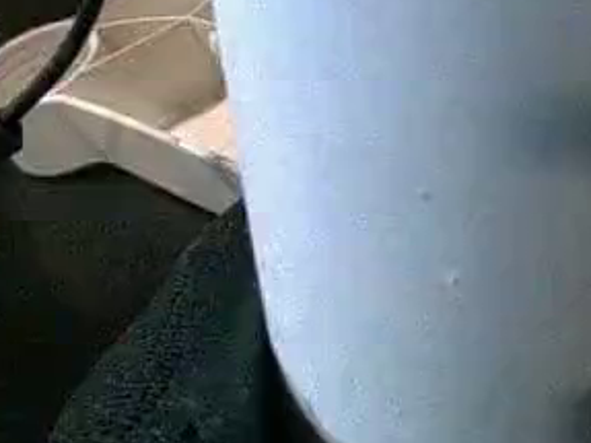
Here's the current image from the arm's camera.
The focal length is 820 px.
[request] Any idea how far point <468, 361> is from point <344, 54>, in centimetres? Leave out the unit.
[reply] 2.5
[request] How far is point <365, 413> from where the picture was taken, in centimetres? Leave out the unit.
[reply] 6.8
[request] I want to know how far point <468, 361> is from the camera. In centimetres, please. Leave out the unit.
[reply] 6.0
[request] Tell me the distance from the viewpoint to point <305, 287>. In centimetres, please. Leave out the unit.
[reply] 6.4
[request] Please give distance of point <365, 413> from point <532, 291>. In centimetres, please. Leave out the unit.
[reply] 1.9
